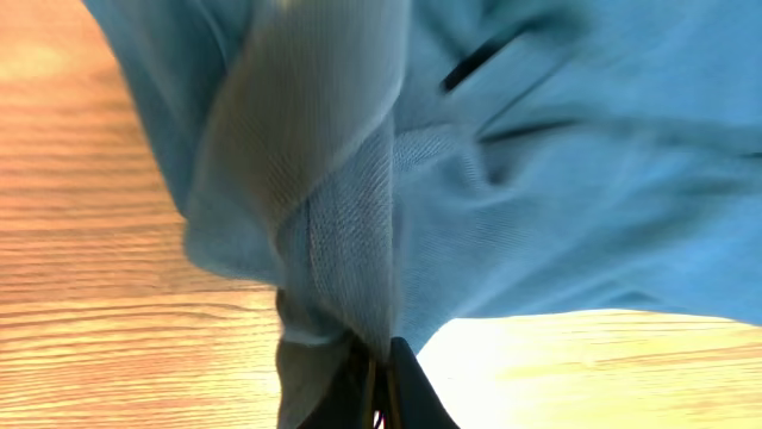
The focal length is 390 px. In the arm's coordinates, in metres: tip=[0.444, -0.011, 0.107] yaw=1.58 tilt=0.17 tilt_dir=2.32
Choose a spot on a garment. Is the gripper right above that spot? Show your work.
Garment: pixel (541, 190)
Spot straight below the gripper: (353, 208)
Offset right in the picture ≈ 0.098 m
Offset up in the picture ≈ 0.009 m
Picture right, in the arm's axes = (cos(yaw), sin(yaw)) = (cos(1.58), sin(1.58)) = (-0.009, 1.000)
Picture up, in the arm's axes = (-sin(yaw), cos(yaw)) = (-1.000, -0.009)
Move = offset right · picture right + offset up · picture up = 0.098 · (-0.009, 1.000) + 0.009 · (-1.000, -0.009) = (-0.010, 0.098) m
Target = tip + move = (0.444, -0.011) + (-0.010, 0.098) = (0.434, 0.087) m
Distance to move = √((-0.010)² + 0.098²) = 0.099 m
Lined up (within 0.02 m)? 0.099 ≥ 0.02, so no
